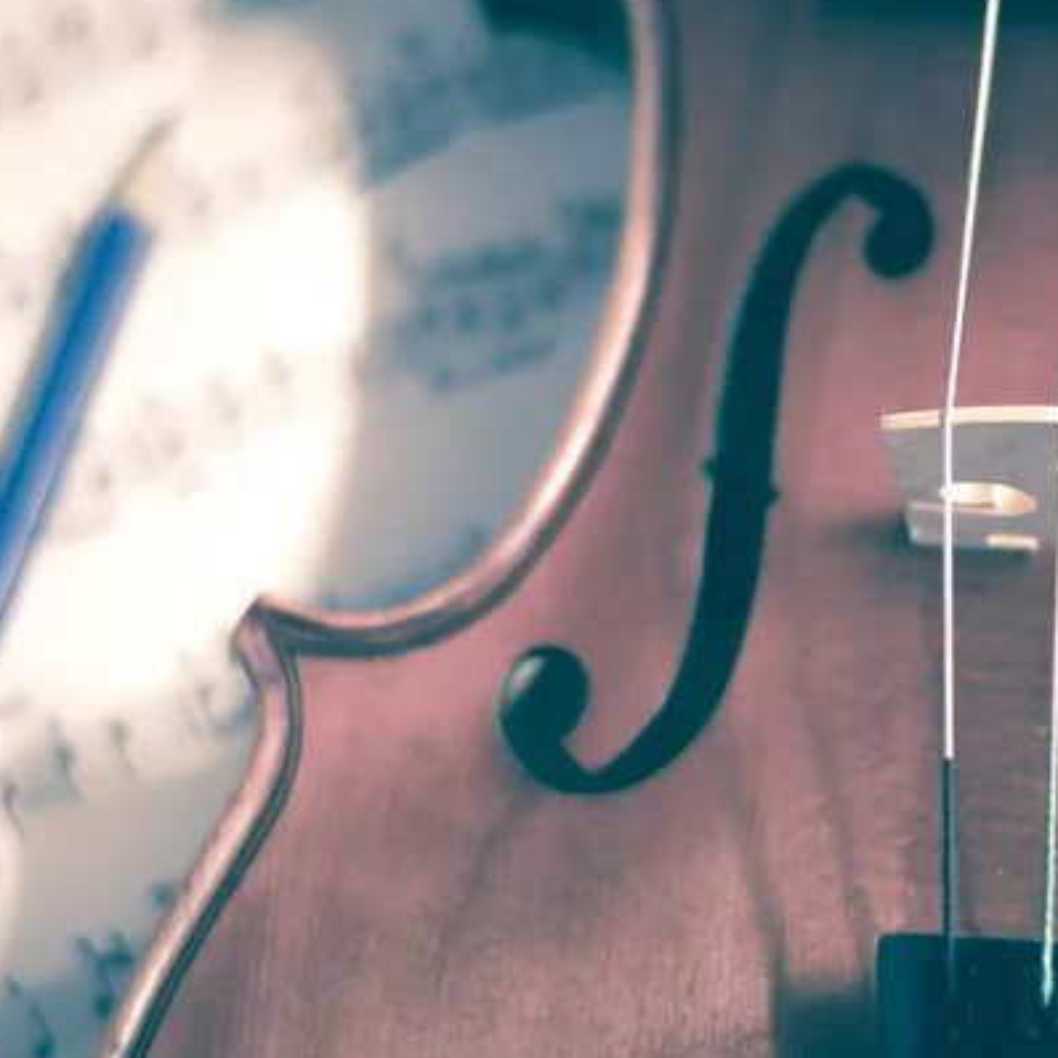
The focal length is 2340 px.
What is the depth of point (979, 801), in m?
0.239
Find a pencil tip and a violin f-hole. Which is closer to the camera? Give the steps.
Pencil tip: pixel (150, 174), depth ~ 30.0 cm
Violin f-hole: pixel (732, 503), depth ~ 25.4 cm
Depths: 25.4 < 30.0
Closer: violin f-hole
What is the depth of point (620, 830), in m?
0.241
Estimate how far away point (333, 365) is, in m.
0.300
